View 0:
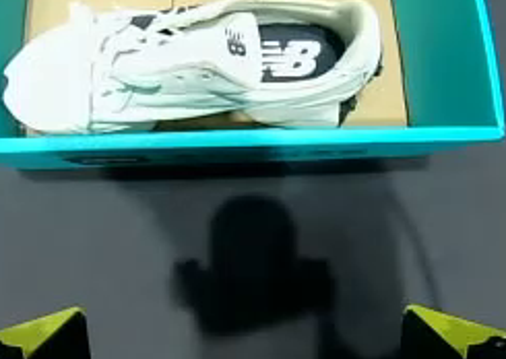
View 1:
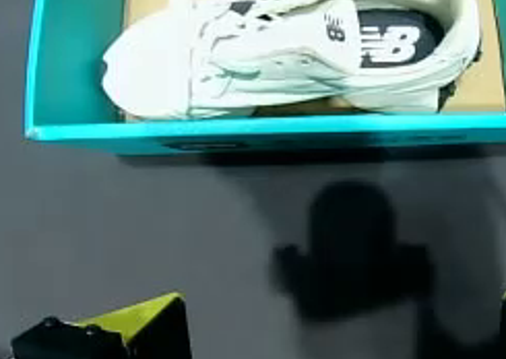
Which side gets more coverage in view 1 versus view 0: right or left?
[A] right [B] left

B

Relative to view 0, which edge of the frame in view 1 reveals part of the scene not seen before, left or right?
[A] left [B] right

A

